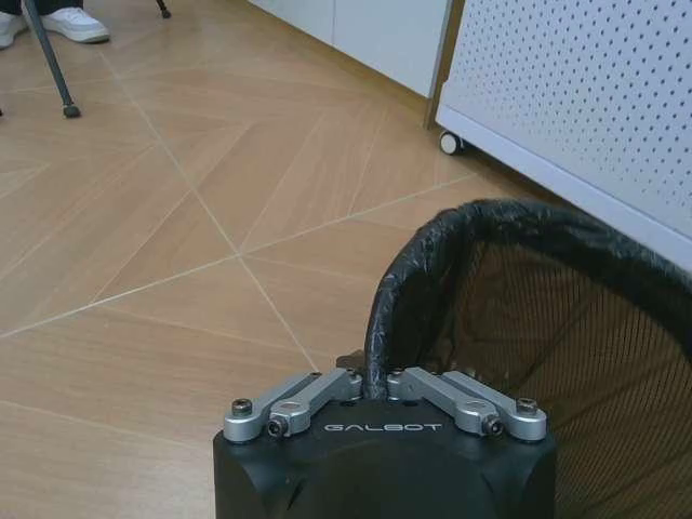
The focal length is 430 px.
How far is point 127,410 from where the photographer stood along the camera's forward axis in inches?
18.10

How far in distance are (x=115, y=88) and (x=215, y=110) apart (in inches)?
12.52

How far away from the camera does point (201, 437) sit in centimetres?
44.2

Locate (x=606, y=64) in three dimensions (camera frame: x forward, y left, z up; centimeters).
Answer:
(59.4, -36.4, 28.5)

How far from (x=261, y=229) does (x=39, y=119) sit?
0.663m

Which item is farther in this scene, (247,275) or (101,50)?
(101,50)

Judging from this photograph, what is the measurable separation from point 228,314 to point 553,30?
63.2 cm

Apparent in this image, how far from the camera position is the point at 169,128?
0.931 meters

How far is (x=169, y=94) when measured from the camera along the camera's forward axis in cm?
105.0

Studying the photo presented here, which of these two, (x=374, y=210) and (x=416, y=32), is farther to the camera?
(x=416, y=32)

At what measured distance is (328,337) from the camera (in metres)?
0.541

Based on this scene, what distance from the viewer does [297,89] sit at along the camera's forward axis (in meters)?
1.092

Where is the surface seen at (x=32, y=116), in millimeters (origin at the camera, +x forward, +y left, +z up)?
(957, 711, 341)

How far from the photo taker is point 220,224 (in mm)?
695

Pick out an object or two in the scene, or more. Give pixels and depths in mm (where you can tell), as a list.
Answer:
- white perforated appliance [584, 96]: 636 mm
- trash bin [542, 323]
- floor [163, 270]: 615 mm

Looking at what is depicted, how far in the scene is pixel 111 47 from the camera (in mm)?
1303

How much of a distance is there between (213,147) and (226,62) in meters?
0.480

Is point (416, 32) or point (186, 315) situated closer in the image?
point (186, 315)
